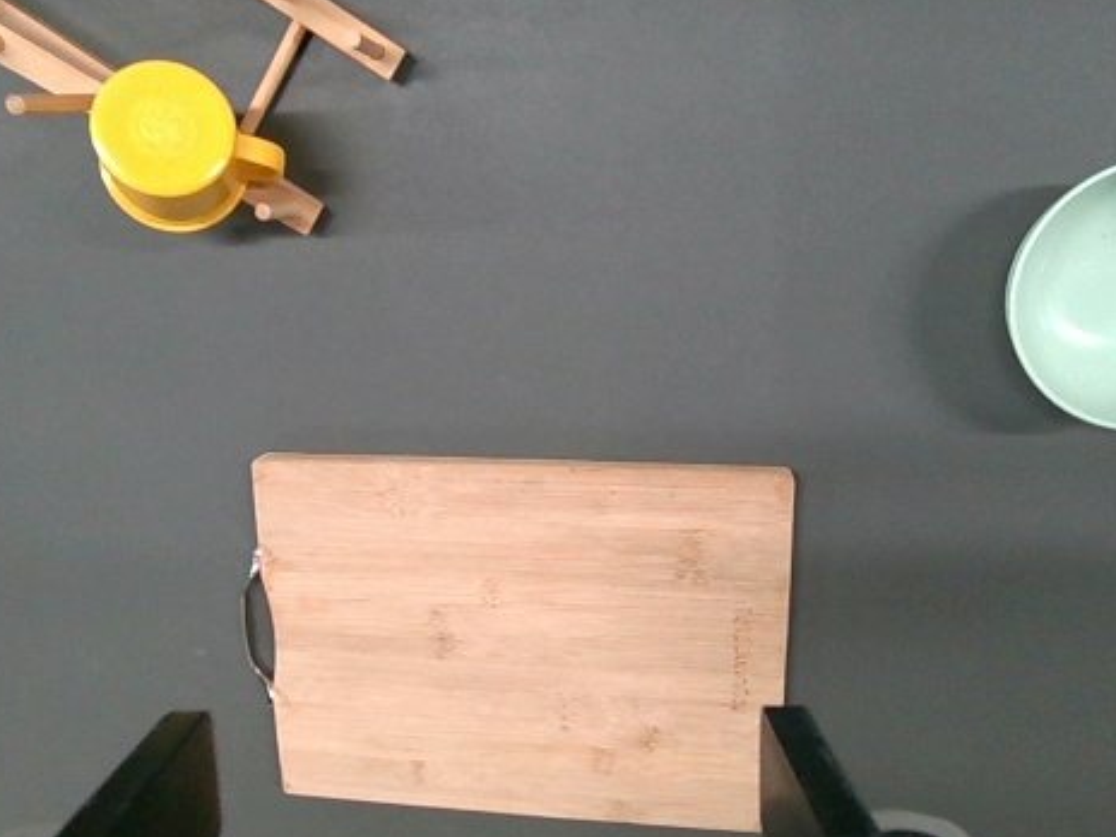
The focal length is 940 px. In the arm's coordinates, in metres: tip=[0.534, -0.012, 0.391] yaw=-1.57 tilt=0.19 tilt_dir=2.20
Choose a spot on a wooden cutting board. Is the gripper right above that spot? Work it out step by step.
Wooden cutting board: pixel (513, 636)
Spot straight below the gripper: (636, 388)
Error right in the image ≈ -0.076 m
Error up in the image ≈ -0.155 m
Image right, in the arm's axes = (cos(yaw), sin(yaw)) = (cos(-1.57), sin(-1.57)) = (0.001, -1.000)
Image up, in the arm's axes = (-sin(yaw), cos(yaw)) = (1.000, 0.001)
Move = error right * image right + error up * image up = -0.076 * (0.001, -1.000) + (-0.155) * (1.000, 0.001) = (-0.155, 0.076) m
Target = tip + move = (0.534, -0.012) + (-0.155, 0.076) = (0.379, 0.064) m
Distance to move = sqrt((-0.155)^2 + 0.076^2) = 0.173 m
Lined up (within 0.02 m)? 0.173 >= 0.02, so no
